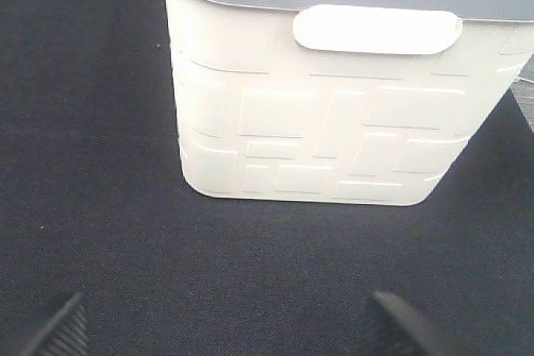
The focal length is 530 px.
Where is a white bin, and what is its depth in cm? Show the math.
Location: (331, 96)
Endpoints: (173, 81), (513, 81)
Size in the image = 513 - 173 = 340 px
True size: about 20.8 cm
Depth = focal length * true size / size in the image = 530 * 20.8 / 340 = 32.4 cm
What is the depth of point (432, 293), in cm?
40.6
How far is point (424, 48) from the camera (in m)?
0.293
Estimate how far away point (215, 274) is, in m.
0.403
